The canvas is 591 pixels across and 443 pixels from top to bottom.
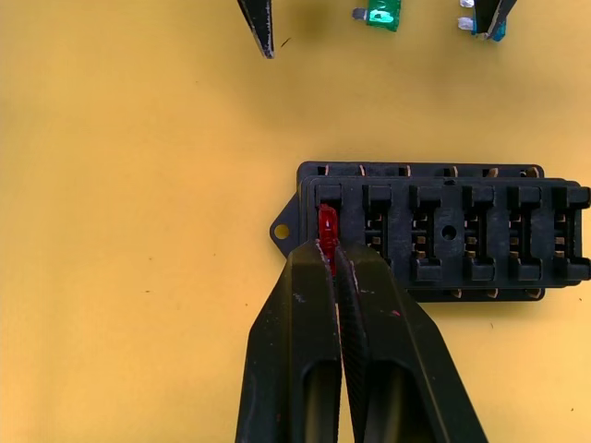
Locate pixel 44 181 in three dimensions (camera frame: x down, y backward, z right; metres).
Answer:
(-0.014, -0.129, -0.090)

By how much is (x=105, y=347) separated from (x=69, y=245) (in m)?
0.04

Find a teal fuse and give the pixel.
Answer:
(500,31)

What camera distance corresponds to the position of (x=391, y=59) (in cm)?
14.7

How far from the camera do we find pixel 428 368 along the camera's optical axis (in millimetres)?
58

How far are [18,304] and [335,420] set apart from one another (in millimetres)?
124

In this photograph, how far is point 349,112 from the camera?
0.14 meters

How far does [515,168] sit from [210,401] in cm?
14.3

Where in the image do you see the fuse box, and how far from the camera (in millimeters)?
[461,231], 120 millimeters

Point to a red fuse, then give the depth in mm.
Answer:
(327,225), 108 mm

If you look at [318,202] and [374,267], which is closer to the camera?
[374,267]

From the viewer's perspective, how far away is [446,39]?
0.483 feet

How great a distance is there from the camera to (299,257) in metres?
0.08

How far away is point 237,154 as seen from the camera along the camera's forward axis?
0.14 meters

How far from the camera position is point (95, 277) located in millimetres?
130

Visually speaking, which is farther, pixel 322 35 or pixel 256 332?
pixel 322 35

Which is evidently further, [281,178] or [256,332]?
[281,178]

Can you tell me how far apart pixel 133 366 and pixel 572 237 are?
16.1 centimetres

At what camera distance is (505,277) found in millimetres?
122

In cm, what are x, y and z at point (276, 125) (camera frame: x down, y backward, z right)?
(-3.7, -13.9, -0.6)
